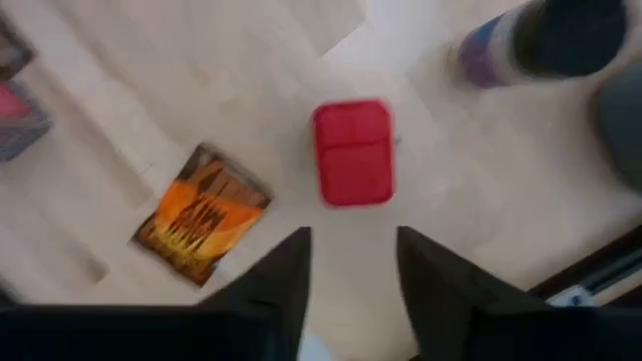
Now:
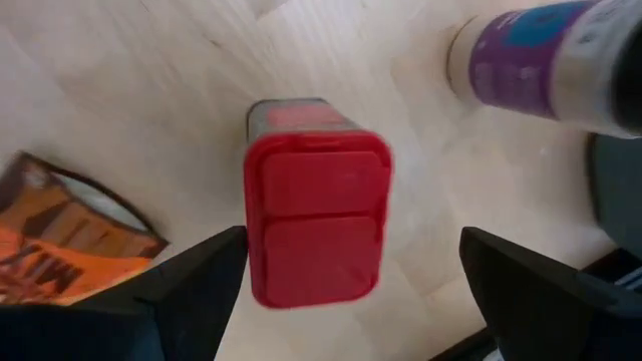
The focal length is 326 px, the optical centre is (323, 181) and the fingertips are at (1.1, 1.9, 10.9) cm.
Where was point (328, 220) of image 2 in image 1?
[356, 147]
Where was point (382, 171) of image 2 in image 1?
[385, 118]
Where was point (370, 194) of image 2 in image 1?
[378, 130]
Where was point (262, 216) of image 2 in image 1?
[322, 145]
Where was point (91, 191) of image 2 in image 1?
[234, 165]
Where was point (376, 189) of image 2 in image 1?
[382, 127]
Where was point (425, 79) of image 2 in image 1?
[435, 81]
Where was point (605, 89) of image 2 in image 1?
[509, 56]
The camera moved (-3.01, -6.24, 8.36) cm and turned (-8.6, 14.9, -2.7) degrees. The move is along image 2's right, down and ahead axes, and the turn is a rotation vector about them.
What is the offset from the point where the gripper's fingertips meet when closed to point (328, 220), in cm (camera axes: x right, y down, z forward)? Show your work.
Match in image 1: (356, 147)
Lens distortion: small
Corrected for the turn = (356, 147) rotated by (8.6, -14.9, 2.7) degrees = (273, 95)
Disparity in y = 95 - 220 = -125 px
Pixels from centre = 95 - 181 = -86 px
Depth = (focal length × move down - pixels from centre × move ahead) / disparity = (326 × (-6.24) - (-86) × 8.36) / (-125) = (-2034.24 - (-718.96)) / (-125) = -1315.28 / (-125) = 10.5 cm
Right of the camera = (x - centre x) × depth / focal length = (328 - 323) × 10.5 / 326 = 0.2 cm
Down from the camera = (y - centre y) × depth / focal length = (220 - 181) × 10.5 / 326 = 1.3 cm
From the fingertips = (right, down, depth) - fingertips = (0.2, 1.3, 10.5) - (1.1, 1.9, 10.9) = (-0.9, -0.6, -0.4) cm
If I closed now, would that point be between the fingertips? yes
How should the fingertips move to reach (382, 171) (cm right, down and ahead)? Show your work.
Match in image 1: (385, 118)
Lens distortion: small
Corrected for the turn = (385, 118) rotated by (8.6, -14.9, 2.7) degrees = (304, 68)
Disparity in y = 68 - 171 = -103 px
Pixels from centre = 68 - 181 = -113 px
Depth = (focal length × move down - pixels from centre × move ahead) / disparity = (326 × (-6.24) - (-113) × 8.36) / (-103) = (-2034.24 - (-944.68)) / (-103) = -1089.56 / (-103) = 10.6 cm
Right of the camera = (x - centre x) × depth / focal length = (382 - 323) × 10.6 / 326 = 1.9 cm
Down from the camera = (y - centre y) × depth / focal length = (171 - 181) × 10.6 / 326 = -0.3 cm
From the fingertips = (right, down, depth) - fingertips = (1.9, -0.3, 10.6) - (1.1, 1.9, 10.9) = (0.8, -2.2, -0.3) cm
If I closed now, would that point be between the fingertips? no
